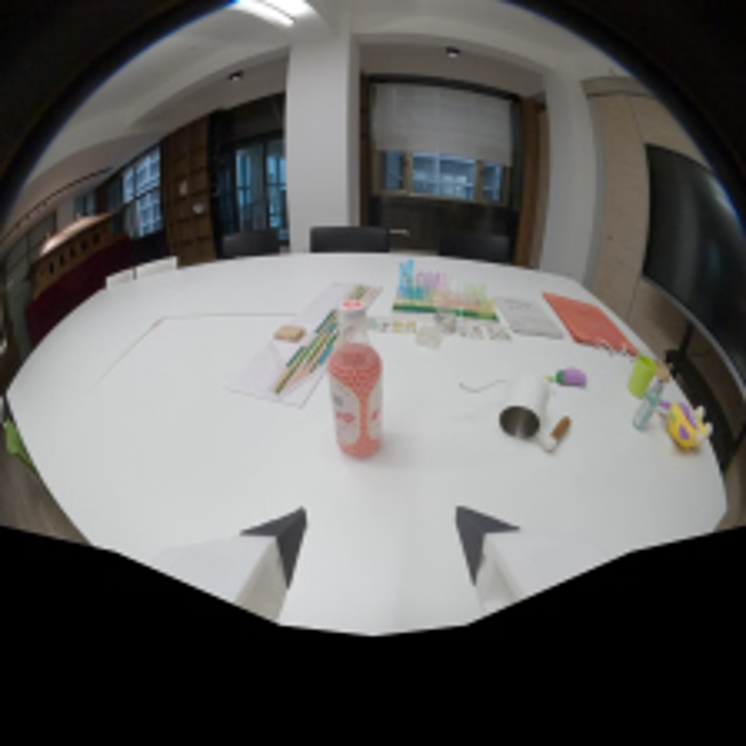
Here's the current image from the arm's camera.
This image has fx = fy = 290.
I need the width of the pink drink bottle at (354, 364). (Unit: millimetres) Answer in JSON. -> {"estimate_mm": 57}
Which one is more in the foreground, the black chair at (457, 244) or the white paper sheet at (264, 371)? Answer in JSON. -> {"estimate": "white paper sheet"}
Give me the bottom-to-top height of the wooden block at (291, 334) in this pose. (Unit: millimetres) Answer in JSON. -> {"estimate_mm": 20}
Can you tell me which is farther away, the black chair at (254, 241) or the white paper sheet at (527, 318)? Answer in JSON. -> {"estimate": "black chair"}
